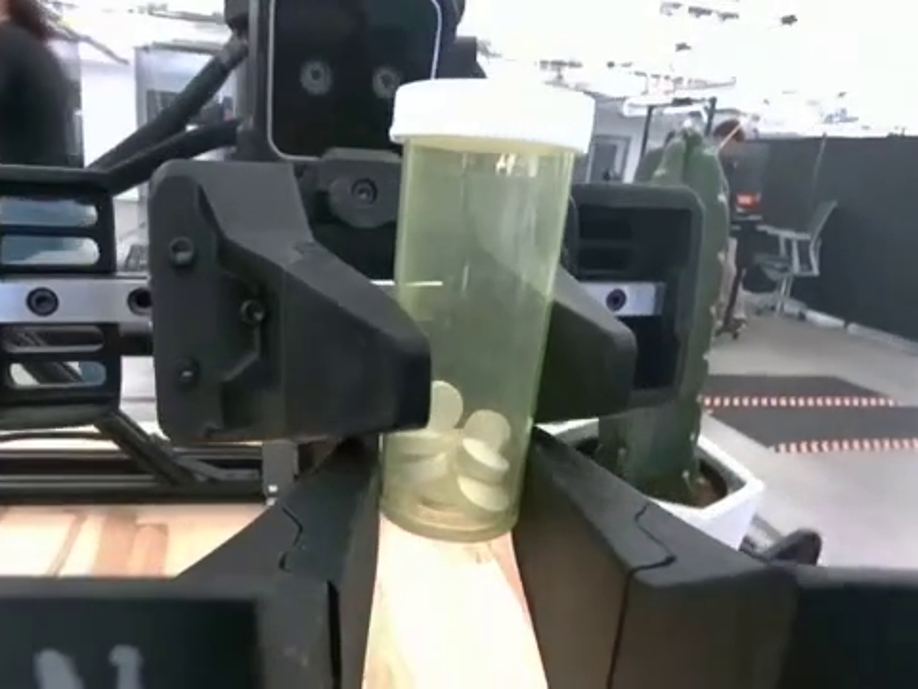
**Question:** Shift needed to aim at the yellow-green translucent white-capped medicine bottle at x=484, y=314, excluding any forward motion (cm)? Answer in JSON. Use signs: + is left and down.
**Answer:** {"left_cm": 0, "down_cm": -3}

